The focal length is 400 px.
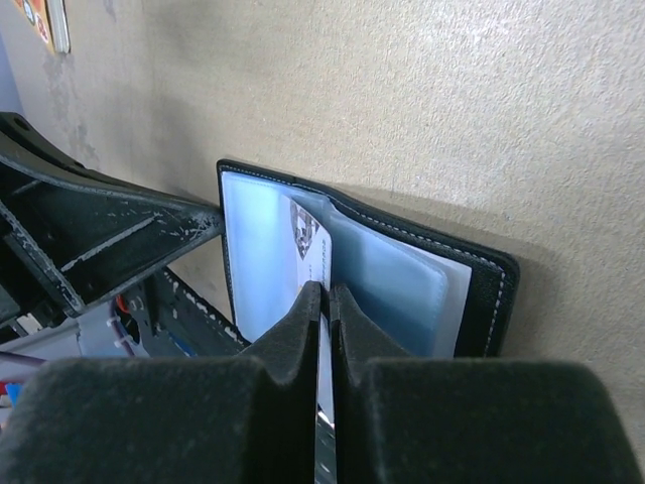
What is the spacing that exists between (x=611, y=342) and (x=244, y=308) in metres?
0.17

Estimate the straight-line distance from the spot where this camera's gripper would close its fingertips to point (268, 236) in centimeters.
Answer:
4.9

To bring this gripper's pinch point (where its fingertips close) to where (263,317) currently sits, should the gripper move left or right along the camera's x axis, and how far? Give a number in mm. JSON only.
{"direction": "left", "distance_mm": 33}

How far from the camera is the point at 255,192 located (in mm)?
183

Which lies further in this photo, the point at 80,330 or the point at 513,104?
the point at 80,330

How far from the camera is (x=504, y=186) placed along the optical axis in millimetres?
111

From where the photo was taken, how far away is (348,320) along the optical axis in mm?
103

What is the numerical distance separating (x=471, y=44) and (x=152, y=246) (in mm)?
171

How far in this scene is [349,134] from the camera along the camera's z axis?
14.4 centimetres

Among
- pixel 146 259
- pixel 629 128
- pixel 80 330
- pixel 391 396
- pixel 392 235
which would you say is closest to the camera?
pixel 391 396

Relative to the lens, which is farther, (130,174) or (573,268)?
(130,174)

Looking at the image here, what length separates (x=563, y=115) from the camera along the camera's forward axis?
95 mm

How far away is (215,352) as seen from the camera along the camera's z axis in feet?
0.96

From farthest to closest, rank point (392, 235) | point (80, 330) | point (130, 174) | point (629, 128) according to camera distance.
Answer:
point (80, 330)
point (130, 174)
point (392, 235)
point (629, 128)

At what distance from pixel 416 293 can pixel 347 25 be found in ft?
0.30

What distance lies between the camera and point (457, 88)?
0.11m

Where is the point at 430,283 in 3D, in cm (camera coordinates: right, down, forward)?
(3.3, 1.2, 12.7)

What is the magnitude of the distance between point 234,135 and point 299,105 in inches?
2.02

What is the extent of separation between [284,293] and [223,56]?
113 mm

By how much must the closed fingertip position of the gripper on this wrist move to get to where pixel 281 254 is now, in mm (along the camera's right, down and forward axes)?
(-21, -12, 33)

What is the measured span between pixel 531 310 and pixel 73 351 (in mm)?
866

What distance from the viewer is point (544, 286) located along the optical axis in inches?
4.38

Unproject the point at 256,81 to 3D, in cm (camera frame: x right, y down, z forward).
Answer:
(-3.1, -7.2, 17.0)

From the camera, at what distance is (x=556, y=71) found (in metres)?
0.09

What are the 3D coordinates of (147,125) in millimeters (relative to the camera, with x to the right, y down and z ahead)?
(-119, -80, 258)

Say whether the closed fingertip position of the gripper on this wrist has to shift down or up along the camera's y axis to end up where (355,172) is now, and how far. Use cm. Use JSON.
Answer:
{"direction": "up", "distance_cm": 4.3}

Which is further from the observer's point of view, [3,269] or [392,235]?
[3,269]
